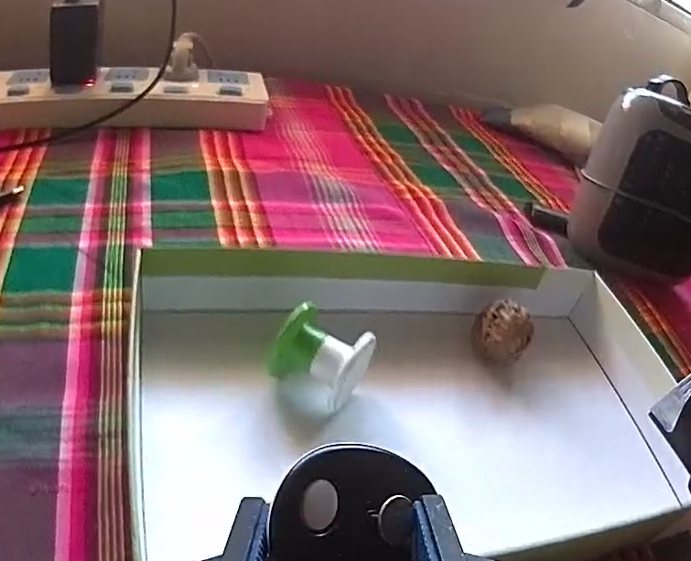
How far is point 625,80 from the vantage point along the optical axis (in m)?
0.628

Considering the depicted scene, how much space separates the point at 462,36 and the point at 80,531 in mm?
582

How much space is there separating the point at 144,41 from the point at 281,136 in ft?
0.704

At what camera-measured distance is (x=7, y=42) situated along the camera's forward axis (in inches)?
18.10

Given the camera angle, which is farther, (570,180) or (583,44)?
(583,44)

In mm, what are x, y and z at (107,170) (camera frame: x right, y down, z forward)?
(-150, -74, 334)

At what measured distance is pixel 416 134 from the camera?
0.496 m

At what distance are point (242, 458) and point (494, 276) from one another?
0.156 meters

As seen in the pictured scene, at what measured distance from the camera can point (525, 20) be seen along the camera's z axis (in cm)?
56.7

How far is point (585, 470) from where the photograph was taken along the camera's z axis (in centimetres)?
22.5

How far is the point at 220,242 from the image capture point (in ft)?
0.966

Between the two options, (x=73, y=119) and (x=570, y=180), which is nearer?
(x=73, y=119)

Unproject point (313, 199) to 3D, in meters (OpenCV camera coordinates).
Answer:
(-0.020, -0.051, 0.352)

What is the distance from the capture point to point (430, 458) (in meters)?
0.212

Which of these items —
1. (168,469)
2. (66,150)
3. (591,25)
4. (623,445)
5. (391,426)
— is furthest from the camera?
(591,25)

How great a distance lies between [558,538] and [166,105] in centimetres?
37.3

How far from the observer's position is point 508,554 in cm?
14.6

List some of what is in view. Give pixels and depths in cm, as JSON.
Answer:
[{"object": "power strip", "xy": [106, 100], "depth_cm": 37.2}]
